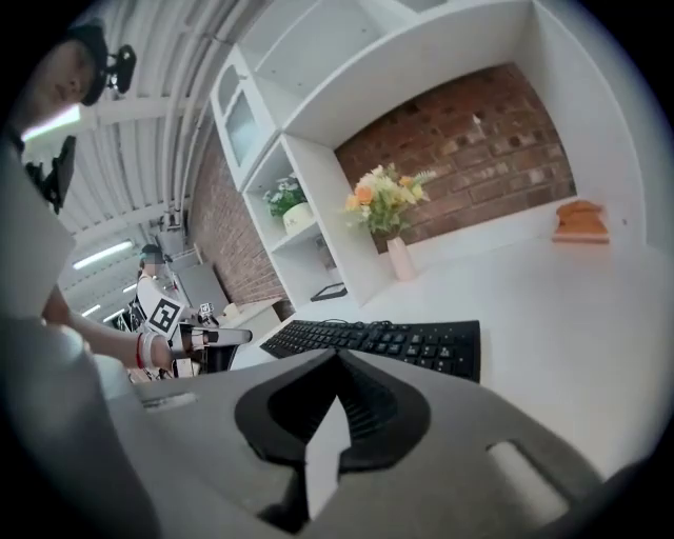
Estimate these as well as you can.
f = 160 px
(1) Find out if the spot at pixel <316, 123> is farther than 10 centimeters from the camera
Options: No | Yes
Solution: Yes
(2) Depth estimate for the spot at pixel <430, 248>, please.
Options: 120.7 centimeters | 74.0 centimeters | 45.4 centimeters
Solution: 45.4 centimeters
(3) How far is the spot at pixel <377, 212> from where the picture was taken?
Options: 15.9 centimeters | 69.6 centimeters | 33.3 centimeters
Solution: 33.3 centimeters
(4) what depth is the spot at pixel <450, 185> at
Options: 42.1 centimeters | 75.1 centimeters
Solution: 42.1 centimeters
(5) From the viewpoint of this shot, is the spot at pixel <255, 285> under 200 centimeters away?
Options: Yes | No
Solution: Yes
